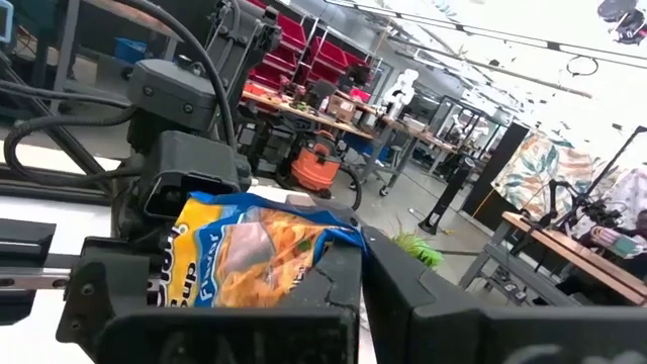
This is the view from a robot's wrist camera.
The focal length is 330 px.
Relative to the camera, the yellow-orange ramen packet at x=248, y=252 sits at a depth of 0.10 meters.
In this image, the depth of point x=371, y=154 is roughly 3.91 meters.
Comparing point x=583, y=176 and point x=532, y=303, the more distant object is point x=583, y=176.
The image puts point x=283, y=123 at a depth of 3.24 meters.
